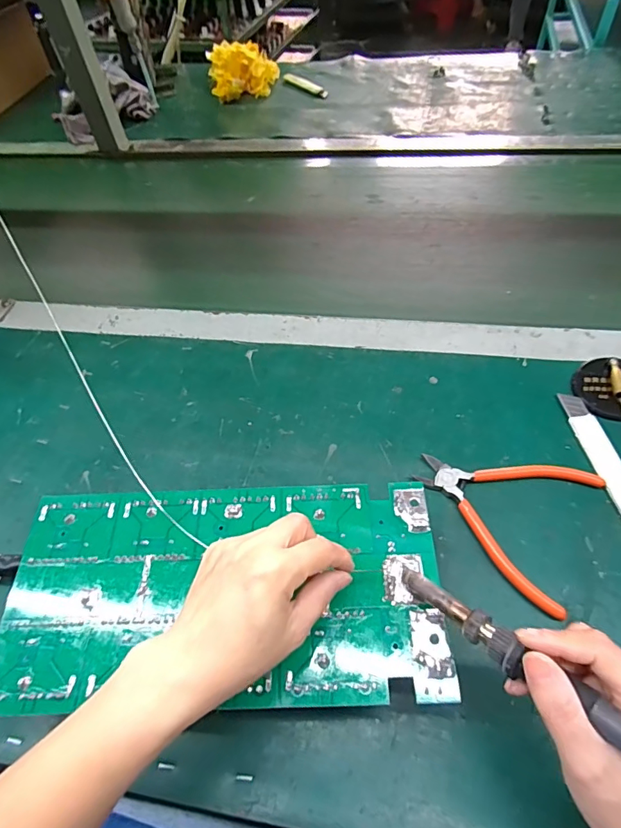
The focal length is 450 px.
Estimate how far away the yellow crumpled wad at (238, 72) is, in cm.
93.3
